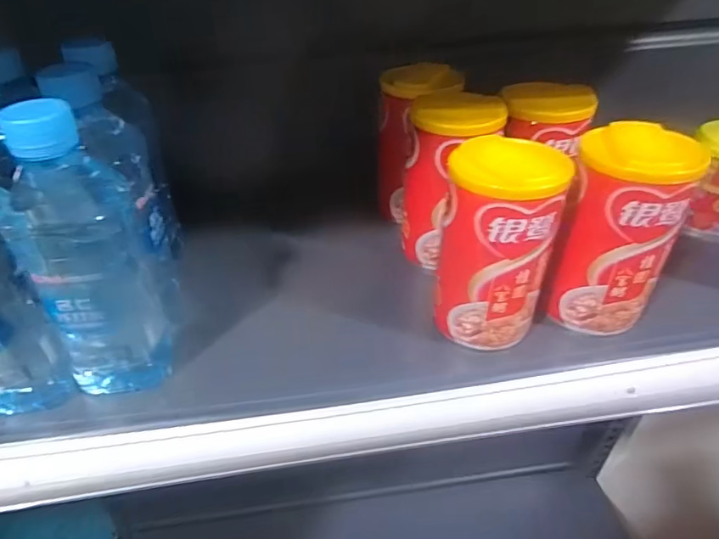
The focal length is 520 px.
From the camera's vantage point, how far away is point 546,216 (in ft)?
0.958

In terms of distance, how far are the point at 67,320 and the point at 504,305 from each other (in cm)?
26.1

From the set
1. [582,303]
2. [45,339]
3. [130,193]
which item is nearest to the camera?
[45,339]

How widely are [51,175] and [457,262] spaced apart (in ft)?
0.793

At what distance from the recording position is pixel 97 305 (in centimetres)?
30.2

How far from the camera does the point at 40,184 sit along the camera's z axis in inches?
10.74

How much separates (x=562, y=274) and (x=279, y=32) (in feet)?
1.306

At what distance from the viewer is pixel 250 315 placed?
0.396 m

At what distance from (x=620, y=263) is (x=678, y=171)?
5.9 centimetres

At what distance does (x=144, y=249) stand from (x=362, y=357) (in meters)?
0.178

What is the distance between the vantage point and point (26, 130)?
0.228 metres

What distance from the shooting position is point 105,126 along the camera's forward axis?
0.298 meters

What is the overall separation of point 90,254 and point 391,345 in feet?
0.726

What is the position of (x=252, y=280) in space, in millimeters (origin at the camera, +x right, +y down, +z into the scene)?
(-88, 9, 417)

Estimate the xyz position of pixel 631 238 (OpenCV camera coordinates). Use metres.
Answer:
(0.155, -0.017, 0.313)

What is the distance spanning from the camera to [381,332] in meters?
0.402

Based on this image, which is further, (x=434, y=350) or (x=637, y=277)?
(x=434, y=350)

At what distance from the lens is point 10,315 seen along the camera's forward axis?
26.5 centimetres

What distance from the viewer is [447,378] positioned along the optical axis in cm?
38.5

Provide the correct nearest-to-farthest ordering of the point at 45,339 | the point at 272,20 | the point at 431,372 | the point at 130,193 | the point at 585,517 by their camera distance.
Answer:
the point at 45,339
the point at 130,193
the point at 431,372
the point at 272,20
the point at 585,517

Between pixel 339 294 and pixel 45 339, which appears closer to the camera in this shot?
pixel 45 339

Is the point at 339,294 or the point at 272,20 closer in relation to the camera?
the point at 339,294

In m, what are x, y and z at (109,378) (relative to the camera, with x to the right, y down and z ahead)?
(-0.159, 0.069, 0.314)
